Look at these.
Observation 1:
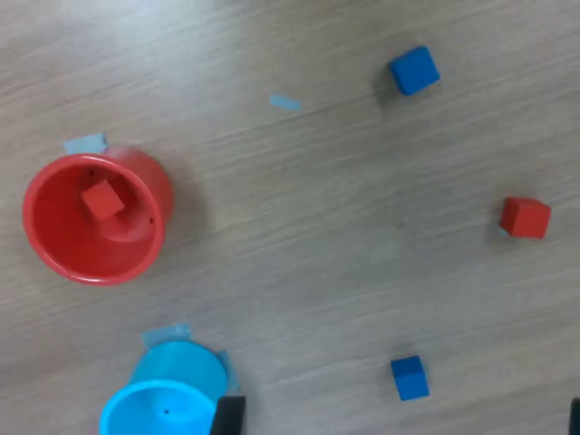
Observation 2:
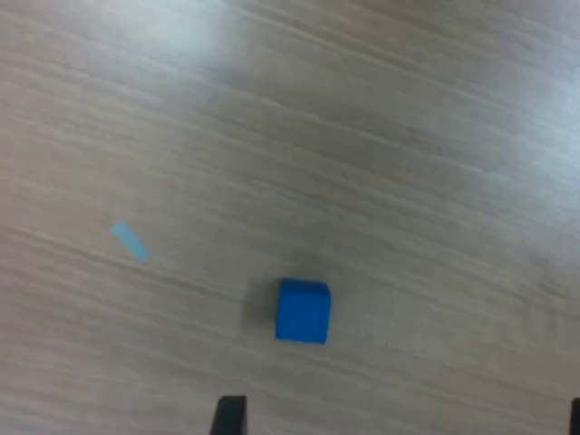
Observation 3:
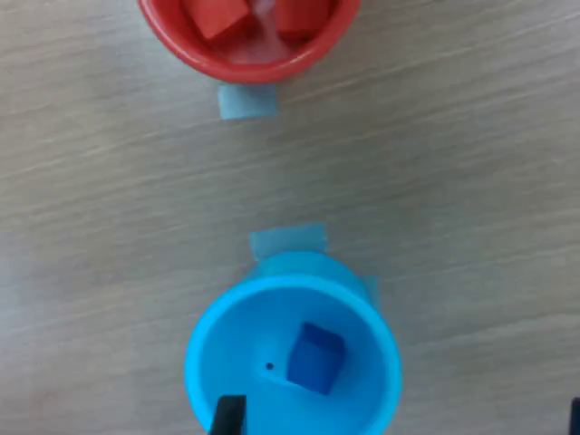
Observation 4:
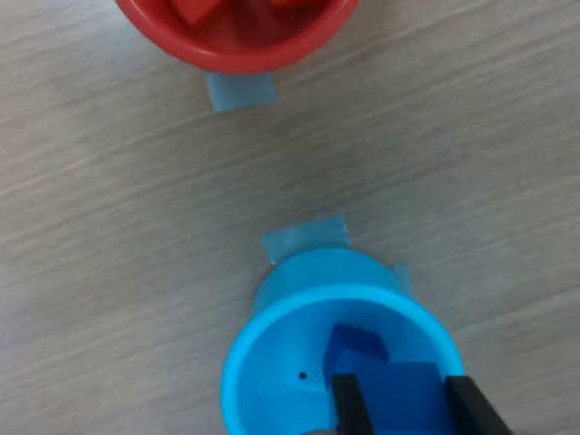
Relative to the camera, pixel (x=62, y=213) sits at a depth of 283 millimetres.
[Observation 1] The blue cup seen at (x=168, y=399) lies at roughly 509 millimetres from the camera.
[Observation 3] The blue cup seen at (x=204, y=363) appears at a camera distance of 268 millimetres.
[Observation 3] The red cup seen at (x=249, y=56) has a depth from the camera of 293 millimetres.
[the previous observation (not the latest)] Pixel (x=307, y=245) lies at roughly 319 millimetres from the camera.
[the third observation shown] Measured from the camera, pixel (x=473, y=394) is 330 millimetres away.
